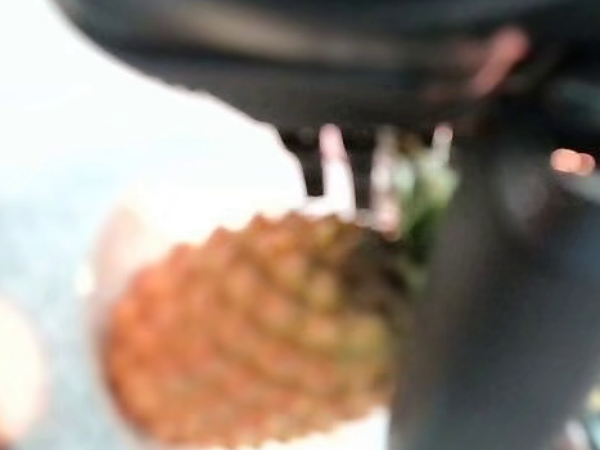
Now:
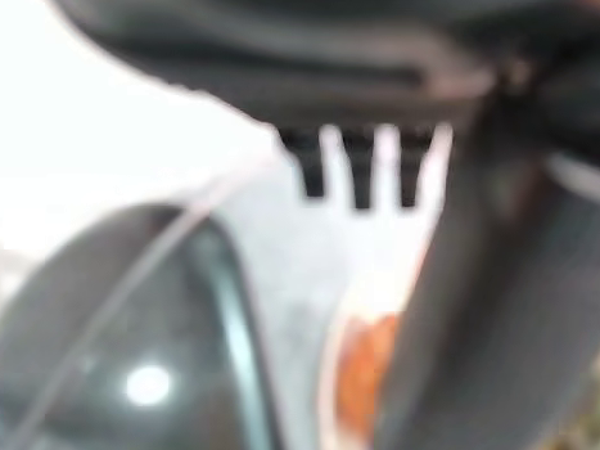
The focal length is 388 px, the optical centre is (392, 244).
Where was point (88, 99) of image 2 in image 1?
out of view
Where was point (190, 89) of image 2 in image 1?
on the gripper
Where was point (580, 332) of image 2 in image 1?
on the gripper
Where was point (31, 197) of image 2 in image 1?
out of view
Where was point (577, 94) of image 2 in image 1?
on the gripper
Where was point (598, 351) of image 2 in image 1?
on the gripper
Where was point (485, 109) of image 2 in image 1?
on the gripper
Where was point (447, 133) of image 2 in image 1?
on the gripper
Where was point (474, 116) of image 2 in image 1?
on the gripper
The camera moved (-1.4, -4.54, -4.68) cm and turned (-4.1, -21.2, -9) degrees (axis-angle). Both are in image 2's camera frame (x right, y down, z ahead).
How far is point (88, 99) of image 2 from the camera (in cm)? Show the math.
Match in image 1: out of view, so can't triangulate
Depth ≈ 44.9 cm
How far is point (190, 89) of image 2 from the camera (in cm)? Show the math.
Match in image 1: it moves with the camera, so can't triangulate
Depth ≈ 5.9 cm
